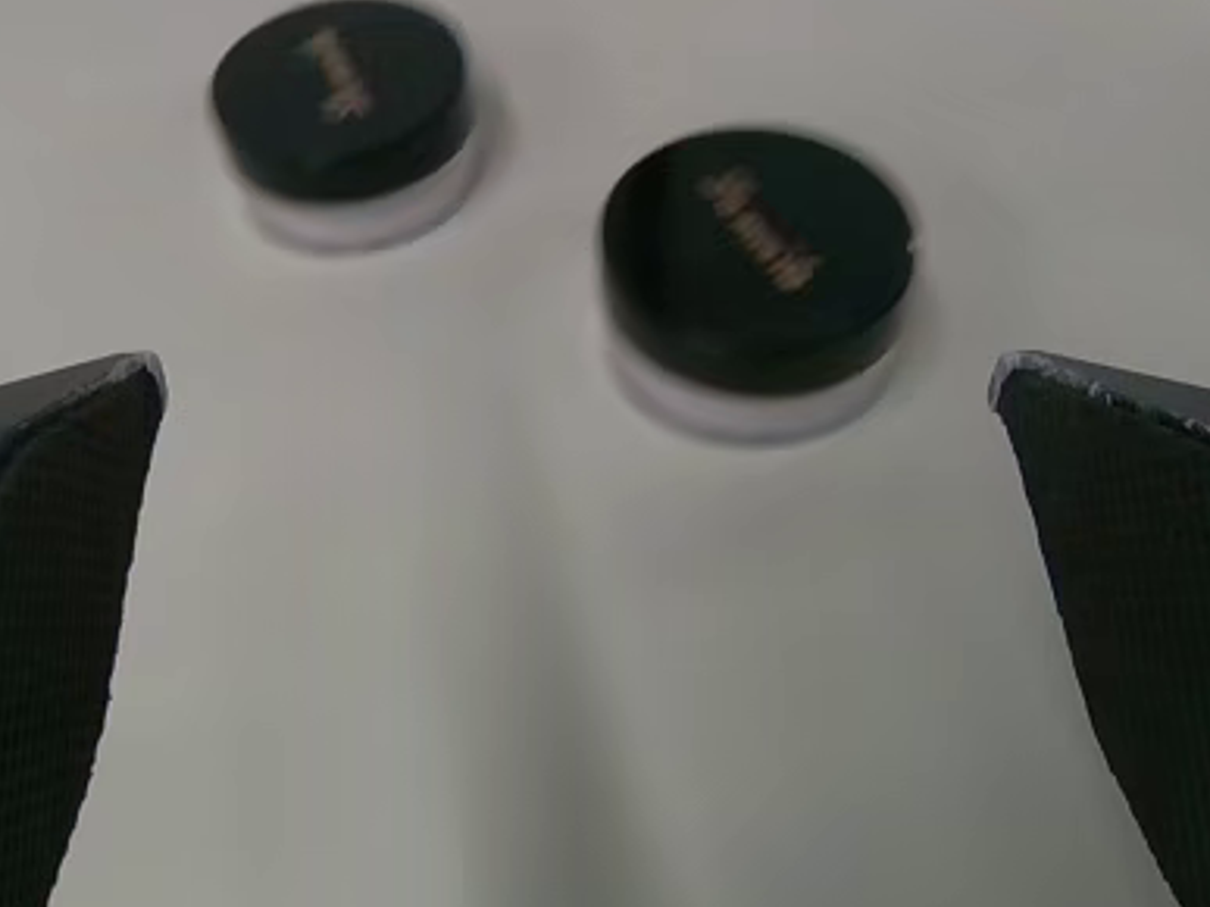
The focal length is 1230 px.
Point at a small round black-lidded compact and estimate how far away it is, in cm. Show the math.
Position in the image: (758, 251)
Opposite edges: (758, 129), (758, 442)
Size in the image = 442 − 129 = 313 px
Real size ≈ 5.6 cm
Depth = focal length × real size ÷ size in the image = 1230 × 5.6 ÷ 313 = 22.0 cm
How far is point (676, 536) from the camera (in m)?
0.192
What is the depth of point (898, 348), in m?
0.211
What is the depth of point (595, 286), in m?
0.229
